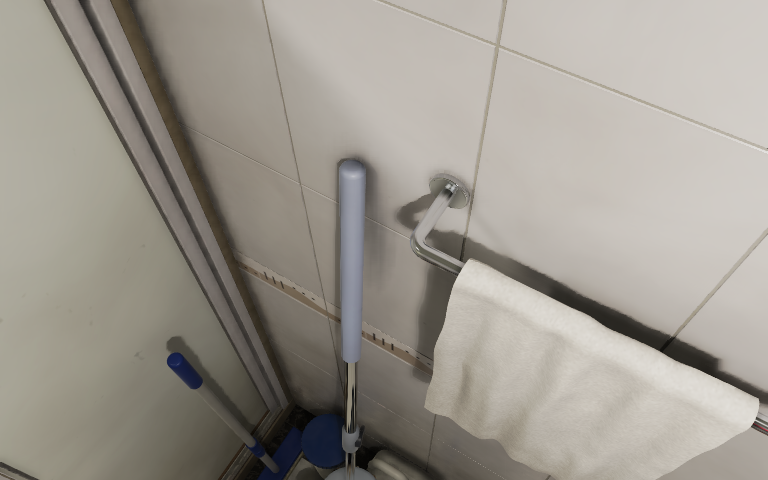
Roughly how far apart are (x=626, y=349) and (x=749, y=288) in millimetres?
119

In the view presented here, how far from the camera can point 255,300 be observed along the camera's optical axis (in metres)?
1.444

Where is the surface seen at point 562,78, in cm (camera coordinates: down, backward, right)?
(-12.8, -51.6, 14.1)

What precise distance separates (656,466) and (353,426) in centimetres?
67.6

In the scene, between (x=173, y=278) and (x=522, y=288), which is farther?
(x=173, y=278)

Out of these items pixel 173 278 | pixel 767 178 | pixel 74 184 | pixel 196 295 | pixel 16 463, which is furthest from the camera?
pixel 196 295

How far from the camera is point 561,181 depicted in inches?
23.90

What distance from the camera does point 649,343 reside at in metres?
0.730

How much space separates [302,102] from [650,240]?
40.0cm

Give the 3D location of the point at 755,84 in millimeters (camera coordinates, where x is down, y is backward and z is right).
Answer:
(-103, -432, 246)

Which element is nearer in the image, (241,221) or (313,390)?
(241,221)

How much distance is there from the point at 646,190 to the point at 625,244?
0.083 meters

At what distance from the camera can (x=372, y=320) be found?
1.145 meters

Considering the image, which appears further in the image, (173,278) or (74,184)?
(173,278)

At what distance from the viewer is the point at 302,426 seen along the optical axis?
203.1cm

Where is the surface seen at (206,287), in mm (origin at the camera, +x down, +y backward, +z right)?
(93, -1273, -347)

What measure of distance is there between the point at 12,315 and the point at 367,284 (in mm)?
500

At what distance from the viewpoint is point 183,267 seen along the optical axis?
118.6 centimetres

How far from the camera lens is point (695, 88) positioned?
0.458 m

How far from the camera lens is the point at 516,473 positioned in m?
1.364

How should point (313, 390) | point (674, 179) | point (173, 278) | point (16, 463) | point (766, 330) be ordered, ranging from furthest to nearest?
point (313, 390) → point (173, 278) → point (16, 463) → point (766, 330) → point (674, 179)

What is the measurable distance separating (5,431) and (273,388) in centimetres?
91.0

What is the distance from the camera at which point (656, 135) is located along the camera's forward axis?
1.666 ft
